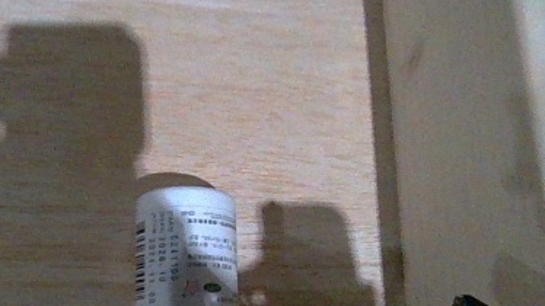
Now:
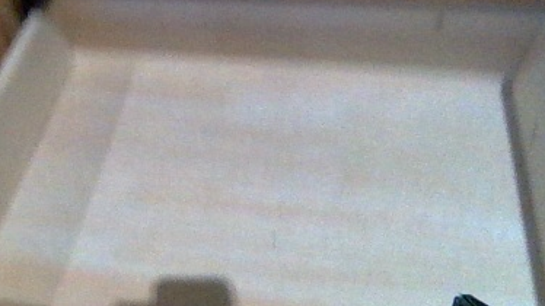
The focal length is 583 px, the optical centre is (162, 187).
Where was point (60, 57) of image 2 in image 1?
out of view
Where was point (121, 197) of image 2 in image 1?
out of view
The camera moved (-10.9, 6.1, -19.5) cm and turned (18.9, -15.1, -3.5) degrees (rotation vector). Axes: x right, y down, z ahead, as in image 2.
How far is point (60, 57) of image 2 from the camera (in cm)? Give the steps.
In image 1: out of view, so can't triangulate
Estimated depth ≈ 43.9 cm
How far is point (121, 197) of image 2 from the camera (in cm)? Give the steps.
In image 1: out of view, so can't triangulate
Estimated depth ≈ 40.1 cm
